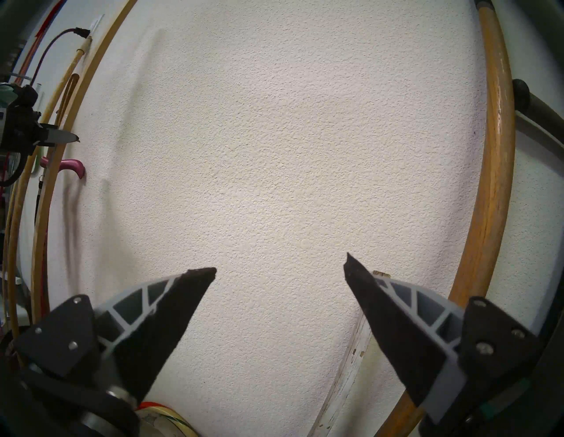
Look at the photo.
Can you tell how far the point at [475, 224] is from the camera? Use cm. 18.1
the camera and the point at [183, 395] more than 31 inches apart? No
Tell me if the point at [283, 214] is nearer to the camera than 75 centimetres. Yes
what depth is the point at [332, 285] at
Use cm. 28.3
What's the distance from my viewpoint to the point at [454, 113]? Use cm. 23.6
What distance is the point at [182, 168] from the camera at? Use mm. 349
